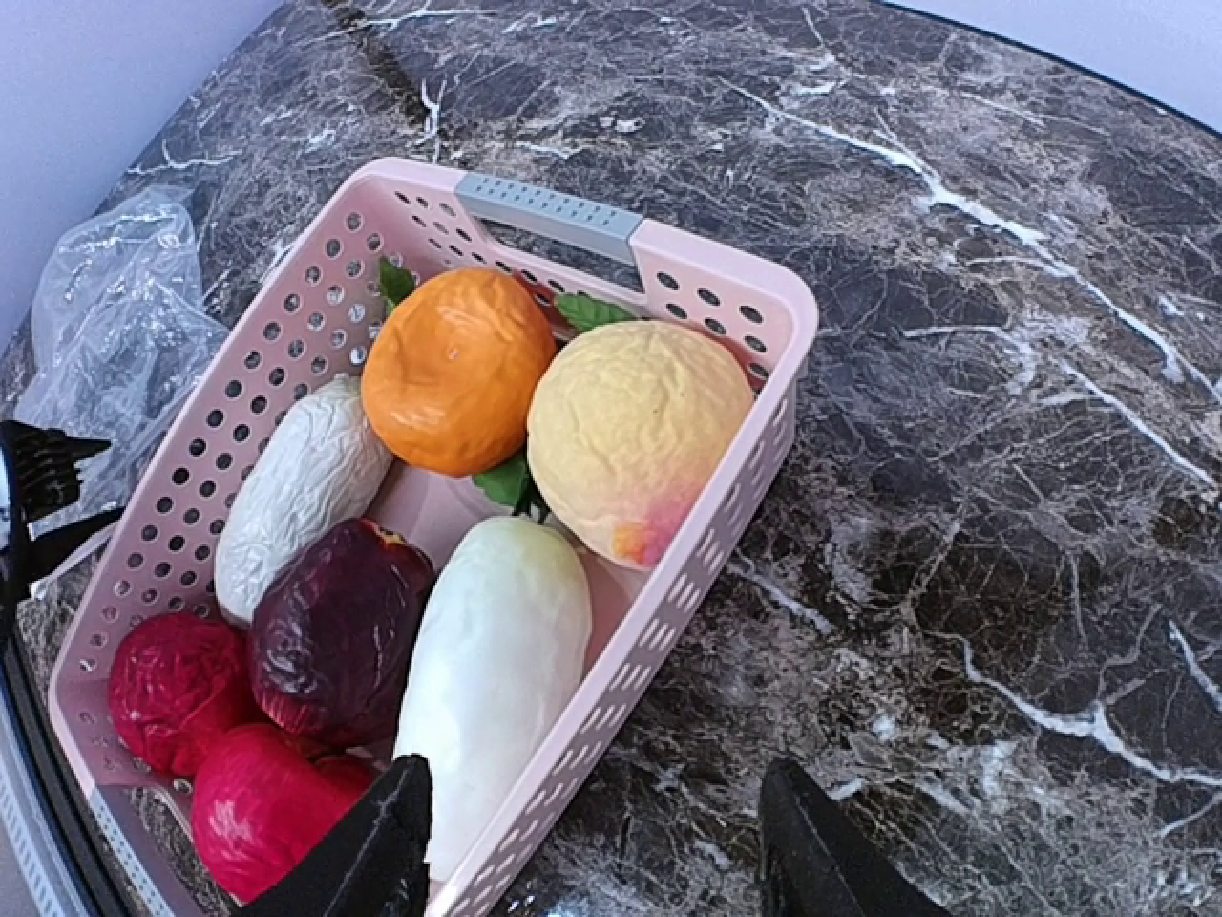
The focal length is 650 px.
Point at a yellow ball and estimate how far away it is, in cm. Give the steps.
Pixel: (638, 409)
Edges: (567, 526), (685, 329)
Size in the image = sqrt((685 - 567)^2 + (526 - 329)^2) = 230 px
True size: about 6.9 cm
Distance = focal length * true size / size in the image = 650 * 6.9 / 230 = 19.5 cm
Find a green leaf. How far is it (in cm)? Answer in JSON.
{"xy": [583, 310], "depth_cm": 21.4}
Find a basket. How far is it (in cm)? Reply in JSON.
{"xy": [308, 329], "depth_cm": 26.5}
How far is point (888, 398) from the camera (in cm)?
23.2
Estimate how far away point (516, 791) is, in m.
0.143
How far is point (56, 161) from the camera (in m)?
0.553
